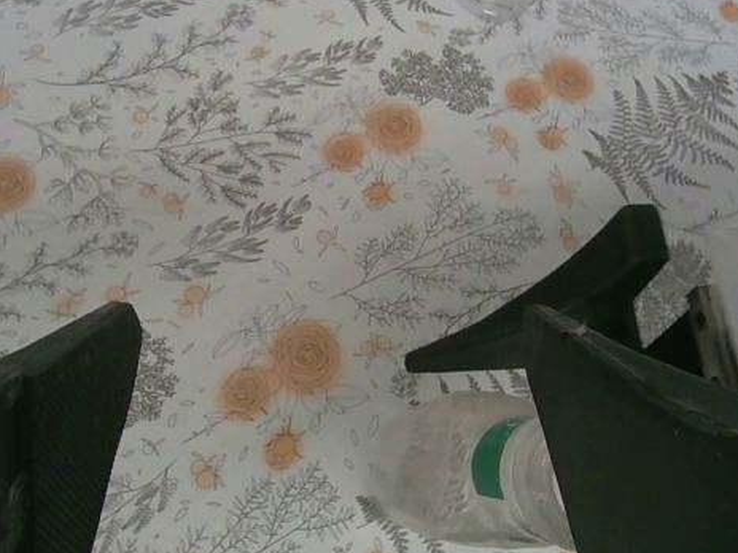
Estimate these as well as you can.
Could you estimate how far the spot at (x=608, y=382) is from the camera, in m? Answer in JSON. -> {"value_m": 0.105}
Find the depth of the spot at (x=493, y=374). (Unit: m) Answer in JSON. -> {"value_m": 0.400}
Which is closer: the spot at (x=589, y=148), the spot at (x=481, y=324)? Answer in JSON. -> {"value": "spot at (x=481, y=324)"}
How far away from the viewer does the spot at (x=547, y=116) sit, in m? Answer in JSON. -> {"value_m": 0.465}
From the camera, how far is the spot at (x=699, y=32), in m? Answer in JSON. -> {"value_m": 0.517}
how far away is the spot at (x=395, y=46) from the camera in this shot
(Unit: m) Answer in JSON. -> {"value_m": 0.458}
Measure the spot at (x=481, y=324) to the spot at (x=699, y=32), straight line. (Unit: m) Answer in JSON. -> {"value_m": 0.412}
